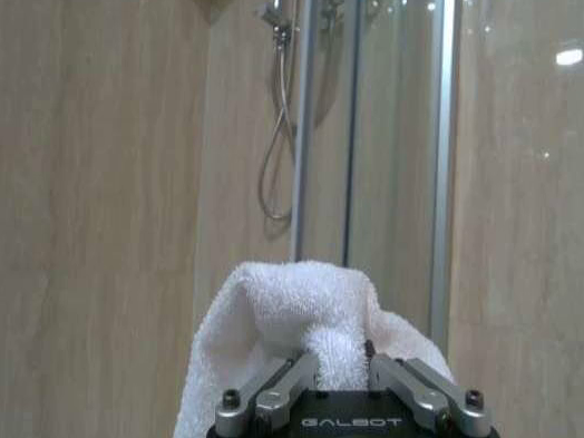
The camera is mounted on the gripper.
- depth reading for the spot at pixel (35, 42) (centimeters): 93.9
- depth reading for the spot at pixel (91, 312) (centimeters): 102.4
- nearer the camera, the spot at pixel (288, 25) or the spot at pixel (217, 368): spot at pixel (217, 368)
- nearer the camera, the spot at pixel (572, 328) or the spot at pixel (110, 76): spot at pixel (572, 328)
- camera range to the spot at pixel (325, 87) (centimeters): 96.6
